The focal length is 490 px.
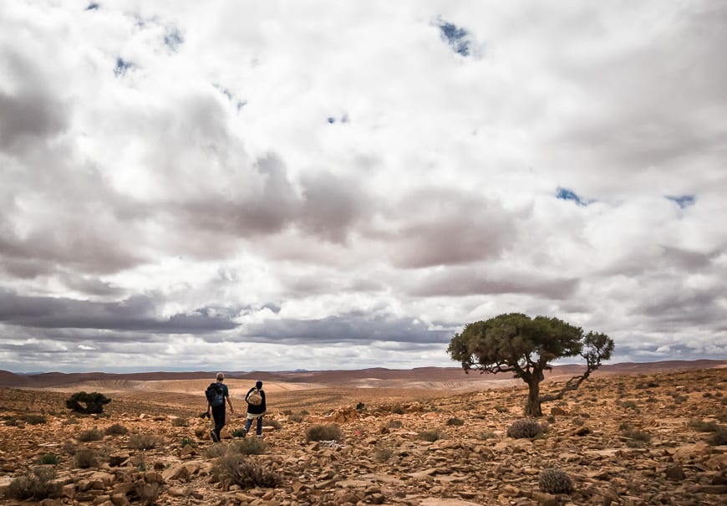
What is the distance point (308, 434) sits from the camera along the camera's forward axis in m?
18.1

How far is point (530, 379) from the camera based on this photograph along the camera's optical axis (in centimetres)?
2583

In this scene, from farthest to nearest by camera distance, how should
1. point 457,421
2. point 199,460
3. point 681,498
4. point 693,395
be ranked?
point 693,395, point 457,421, point 199,460, point 681,498

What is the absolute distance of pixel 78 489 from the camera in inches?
397

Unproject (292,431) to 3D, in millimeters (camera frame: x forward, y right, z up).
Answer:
(22359, -3282, -8176)

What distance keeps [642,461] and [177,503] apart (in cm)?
1067

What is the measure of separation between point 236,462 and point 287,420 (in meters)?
19.0

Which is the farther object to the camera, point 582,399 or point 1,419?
point 582,399

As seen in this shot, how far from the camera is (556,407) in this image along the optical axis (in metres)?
27.6

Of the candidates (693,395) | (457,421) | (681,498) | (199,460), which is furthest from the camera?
(693,395)

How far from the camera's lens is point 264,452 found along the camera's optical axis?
14.8 meters

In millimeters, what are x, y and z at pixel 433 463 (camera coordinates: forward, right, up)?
(12680, 1818, -5486)

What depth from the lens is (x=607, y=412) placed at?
26.7 metres

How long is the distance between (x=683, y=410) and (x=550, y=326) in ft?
26.5

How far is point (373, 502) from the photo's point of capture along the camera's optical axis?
9.12 metres

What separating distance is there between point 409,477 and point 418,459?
7.43ft

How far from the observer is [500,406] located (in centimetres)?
3600

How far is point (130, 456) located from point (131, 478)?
4.54 meters

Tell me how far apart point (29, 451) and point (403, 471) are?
1209 centimetres

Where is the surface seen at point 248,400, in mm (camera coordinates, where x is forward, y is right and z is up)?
(18328, -4326, -5538)

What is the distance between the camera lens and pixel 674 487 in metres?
9.67

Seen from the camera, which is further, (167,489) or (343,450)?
(343,450)

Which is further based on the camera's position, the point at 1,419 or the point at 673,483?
the point at 1,419
